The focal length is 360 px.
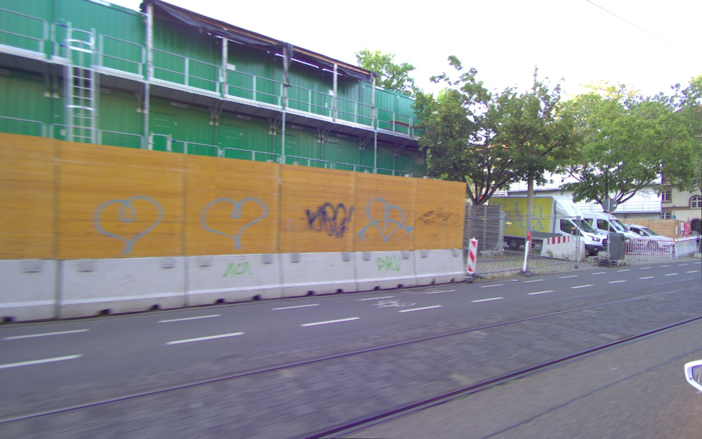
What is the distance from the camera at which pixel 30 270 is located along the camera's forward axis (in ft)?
20.0

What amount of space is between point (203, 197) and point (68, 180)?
224 cm

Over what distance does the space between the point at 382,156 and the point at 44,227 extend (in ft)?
50.5

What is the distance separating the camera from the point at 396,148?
791 inches

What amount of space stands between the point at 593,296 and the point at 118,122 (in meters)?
15.0

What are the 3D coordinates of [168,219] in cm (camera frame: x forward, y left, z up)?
(723, 371, 6)

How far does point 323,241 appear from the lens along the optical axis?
8.99 m

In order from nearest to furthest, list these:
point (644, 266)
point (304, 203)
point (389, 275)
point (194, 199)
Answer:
1. point (194, 199)
2. point (304, 203)
3. point (389, 275)
4. point (644, 266)

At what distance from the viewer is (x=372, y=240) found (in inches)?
382

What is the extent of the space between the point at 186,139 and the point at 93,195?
770cm

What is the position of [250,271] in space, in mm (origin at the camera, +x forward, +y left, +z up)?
(8003, 2290, -1063)

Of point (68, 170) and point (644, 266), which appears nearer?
point (68, 170)

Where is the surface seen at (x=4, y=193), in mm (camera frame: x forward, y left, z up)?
(5929, 5749, 450)

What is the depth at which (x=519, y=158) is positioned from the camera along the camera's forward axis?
17484mm

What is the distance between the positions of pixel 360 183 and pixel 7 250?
7.02 meters

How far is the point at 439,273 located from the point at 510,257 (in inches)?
307

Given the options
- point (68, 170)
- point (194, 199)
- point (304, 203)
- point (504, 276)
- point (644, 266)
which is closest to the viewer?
point (68, 170)

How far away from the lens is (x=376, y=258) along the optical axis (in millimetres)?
9736

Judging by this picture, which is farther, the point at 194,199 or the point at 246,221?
the point at 246,221

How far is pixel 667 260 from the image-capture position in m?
17.5

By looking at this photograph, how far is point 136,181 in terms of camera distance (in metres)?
6.91

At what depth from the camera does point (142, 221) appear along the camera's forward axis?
6.97 metres

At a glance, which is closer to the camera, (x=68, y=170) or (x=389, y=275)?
(x=68, y=170)
